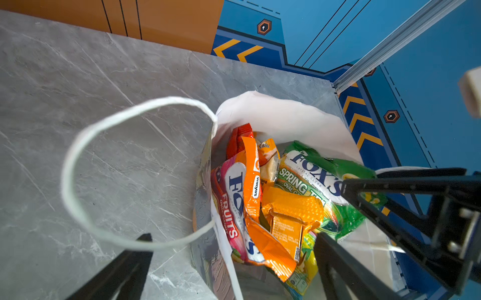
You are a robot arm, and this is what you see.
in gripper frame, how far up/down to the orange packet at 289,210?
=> Down: 6.8 cm.
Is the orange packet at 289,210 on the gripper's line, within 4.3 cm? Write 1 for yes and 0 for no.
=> 0
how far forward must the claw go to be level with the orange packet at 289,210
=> Approximately 8.7 cm.
